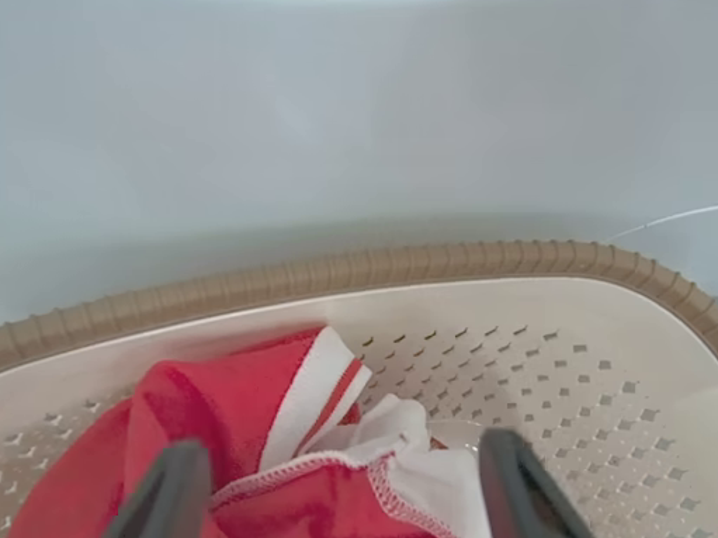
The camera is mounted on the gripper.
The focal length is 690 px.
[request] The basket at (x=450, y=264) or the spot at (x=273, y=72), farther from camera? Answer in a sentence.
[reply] In terms of distance to the camera, between the basket at (x=450, y=264) and the spot at (x=273, y=72) the larger belongs to the basket at (x=450, y=264).
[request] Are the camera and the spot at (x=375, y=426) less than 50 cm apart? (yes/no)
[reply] Yes.
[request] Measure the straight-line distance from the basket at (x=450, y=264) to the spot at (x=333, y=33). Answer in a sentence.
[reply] The basket at (x=450, y=264) and the spot at (x=333, y=33) sit about 9.6 cm from each other.
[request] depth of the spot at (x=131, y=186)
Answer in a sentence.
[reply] From the viewpoint of this photo, the spot at (x=131, y=186) is 18.2 cm away.
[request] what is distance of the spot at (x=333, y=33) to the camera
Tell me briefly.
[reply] The camera depth at the spot at (x=333, y=33) is 14.3 cm.
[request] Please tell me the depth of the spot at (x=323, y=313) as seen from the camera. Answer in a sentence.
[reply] Relative to the camera, the spot at (x=323, y=313) sits at a depth of 21.3 cm.
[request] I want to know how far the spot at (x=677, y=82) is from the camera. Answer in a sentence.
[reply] The spot at (x=677, y=82) lies at roughly 17.8 cm from the camera.
